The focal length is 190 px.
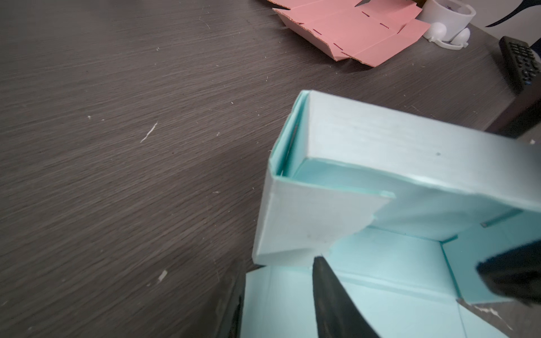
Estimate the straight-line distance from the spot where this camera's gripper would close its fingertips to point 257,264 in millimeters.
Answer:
44

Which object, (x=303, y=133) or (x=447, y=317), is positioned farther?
(x=447, y=317)

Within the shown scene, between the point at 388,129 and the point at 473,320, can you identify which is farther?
the point at 473,320

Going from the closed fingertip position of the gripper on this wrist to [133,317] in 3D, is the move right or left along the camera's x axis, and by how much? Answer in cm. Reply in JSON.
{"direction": "left", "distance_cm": 8.5}

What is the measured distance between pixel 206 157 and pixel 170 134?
0.042 meters

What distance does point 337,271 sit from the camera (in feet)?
0.433

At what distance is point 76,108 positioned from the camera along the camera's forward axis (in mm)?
177

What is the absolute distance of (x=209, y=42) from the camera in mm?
256

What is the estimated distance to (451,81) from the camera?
0.964 feet

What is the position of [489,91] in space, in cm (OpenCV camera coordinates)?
(33.1, -10.1, 29.4)

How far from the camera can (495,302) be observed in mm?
143

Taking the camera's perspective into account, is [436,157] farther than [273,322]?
No

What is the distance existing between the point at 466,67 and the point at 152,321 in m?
0.512

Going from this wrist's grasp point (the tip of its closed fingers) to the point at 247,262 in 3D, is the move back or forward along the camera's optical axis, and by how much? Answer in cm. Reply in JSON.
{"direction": "forward", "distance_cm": 4.1}

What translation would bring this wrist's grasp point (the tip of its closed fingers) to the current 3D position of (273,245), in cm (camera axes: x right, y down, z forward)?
(-0.2, -0.5, 1.7)

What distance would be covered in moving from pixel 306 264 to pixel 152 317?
98 millimetres

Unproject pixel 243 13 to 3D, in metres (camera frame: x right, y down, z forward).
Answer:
(-0.056, -0.224, 0.307)

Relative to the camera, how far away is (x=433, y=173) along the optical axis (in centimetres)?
8.7

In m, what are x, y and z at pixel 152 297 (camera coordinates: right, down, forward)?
(-0.078, 0.080, 0.118)

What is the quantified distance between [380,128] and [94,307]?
0.187 m

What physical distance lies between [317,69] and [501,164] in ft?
0.687

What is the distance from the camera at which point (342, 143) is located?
8.6cm

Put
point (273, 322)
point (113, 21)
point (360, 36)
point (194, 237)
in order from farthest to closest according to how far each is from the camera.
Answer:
point (360, 36), point (113, 21), point (194, 237), point (273, 322)

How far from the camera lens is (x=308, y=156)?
8.0cm

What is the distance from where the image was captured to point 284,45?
0.909 ft

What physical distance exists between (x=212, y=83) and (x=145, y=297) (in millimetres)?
191

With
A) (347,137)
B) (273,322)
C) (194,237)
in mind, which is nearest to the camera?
(347,137)
